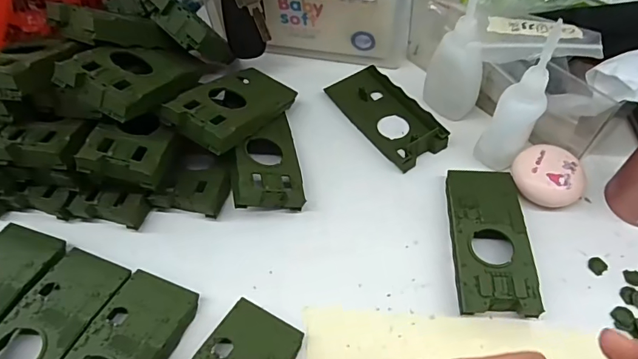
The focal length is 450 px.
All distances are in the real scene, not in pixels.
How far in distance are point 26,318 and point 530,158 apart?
0.333 m

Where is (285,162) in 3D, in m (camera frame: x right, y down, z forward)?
(-0.024, -0.012, 0.323)

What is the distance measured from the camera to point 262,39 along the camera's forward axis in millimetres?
373

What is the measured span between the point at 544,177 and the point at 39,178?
0.338 metres

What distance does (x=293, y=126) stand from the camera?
36.1 centimetres

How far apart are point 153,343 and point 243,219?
0.321ft

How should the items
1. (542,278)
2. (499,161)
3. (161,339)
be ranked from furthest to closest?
(499,161) → (542,278) → (161,339)

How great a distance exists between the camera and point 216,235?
0.312 meters

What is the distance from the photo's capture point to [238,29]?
0.366 meters

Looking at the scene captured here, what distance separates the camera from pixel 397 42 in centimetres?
39.4

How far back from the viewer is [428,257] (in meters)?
0.295

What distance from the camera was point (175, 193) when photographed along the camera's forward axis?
0.317 m

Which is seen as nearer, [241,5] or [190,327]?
[190,327]

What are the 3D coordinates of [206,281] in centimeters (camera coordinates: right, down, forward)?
(-7.1, 6.5, 29.2)

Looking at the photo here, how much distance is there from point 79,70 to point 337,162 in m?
0.176

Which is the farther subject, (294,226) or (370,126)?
(370,126)

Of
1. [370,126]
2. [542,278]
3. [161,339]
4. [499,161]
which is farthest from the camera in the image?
[370,126]

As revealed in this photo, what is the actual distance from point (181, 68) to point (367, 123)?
14.4 centimetres

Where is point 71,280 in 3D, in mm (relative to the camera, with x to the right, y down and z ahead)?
(-150, 62, 284)

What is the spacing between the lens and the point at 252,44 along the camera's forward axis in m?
0.374

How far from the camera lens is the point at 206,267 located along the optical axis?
0.975 ft

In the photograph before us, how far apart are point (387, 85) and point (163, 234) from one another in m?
0.209

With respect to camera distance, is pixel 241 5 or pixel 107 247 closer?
pixel 107 247
